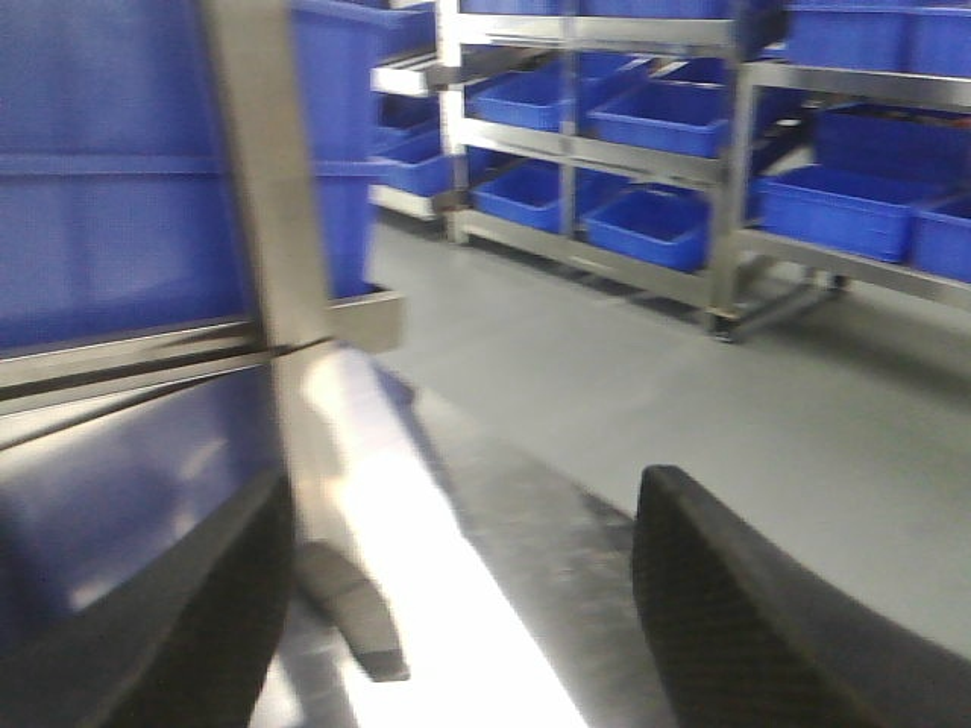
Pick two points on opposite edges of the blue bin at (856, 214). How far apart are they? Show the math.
Actual size ≈ 42.0 cm
Edges: (762, 199), (911, 223)
Size in pixels = √((911 - 762)² + (223 - 199)²) = 151 px
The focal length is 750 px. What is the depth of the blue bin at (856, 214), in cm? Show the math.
Distance = focal length · actual size / size in pixels = 750 · 42.0 / 151 = 208.6 cm
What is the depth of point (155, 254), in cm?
69.0
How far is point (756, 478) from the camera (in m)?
1.835
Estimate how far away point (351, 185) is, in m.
0.816
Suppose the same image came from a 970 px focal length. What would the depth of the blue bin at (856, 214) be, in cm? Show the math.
Distance = focal length · actual size / size in pixels = 970 · 42.0 / 151 = 269.8 cm
